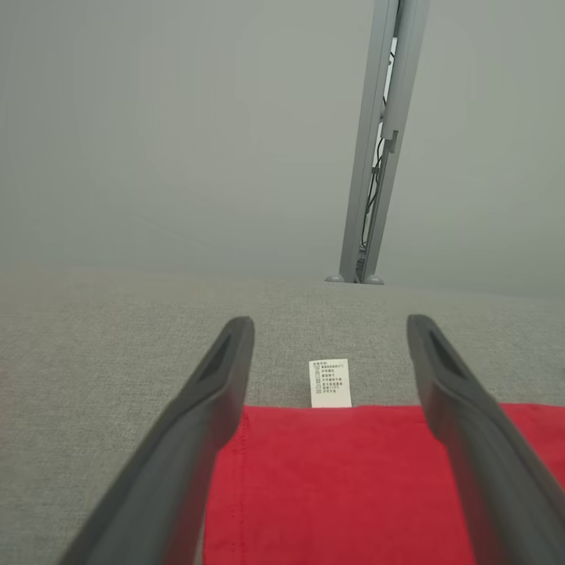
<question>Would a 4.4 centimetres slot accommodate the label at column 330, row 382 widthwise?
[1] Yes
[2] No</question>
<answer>1</answer>
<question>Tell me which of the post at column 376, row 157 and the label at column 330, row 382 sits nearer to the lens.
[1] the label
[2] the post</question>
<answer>1</answer>
